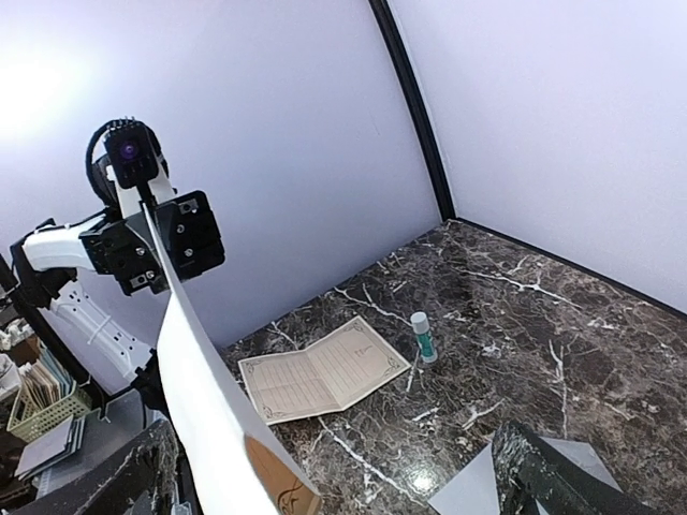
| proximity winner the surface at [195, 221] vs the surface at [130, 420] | surface at [195, 221] |
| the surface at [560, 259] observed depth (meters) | 0.63 |
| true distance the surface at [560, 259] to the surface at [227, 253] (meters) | 0.69 |
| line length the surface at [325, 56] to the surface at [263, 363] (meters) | 0.64 |
